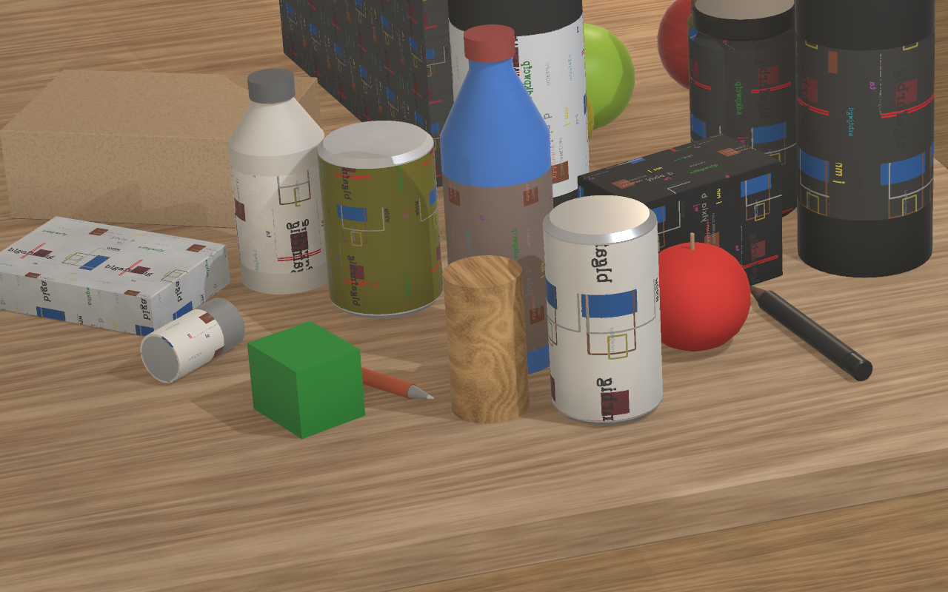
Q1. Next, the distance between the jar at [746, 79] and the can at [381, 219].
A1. 0.27 m

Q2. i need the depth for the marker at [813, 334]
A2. 1.76 m

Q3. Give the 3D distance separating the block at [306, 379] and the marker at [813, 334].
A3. 0.32 m

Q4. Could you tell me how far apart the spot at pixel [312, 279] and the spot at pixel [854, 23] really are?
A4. 0.39 m

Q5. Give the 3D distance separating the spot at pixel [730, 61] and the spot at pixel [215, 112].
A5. 0.37 m

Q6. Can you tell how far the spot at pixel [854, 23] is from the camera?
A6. 1.79 m

